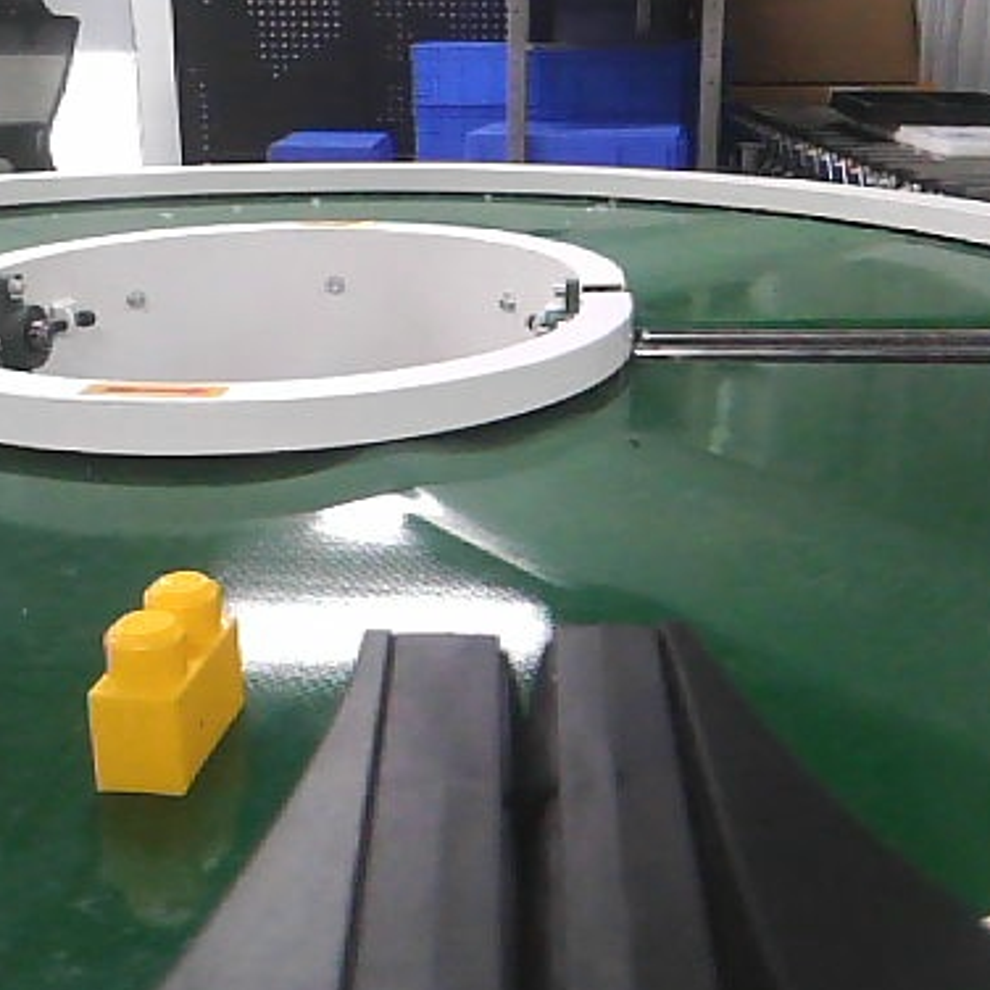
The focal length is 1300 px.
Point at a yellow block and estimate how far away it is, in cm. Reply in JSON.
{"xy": [169, 693], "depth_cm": 43.6}
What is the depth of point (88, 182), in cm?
177.6
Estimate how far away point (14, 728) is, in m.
0.479
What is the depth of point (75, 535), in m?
0.655
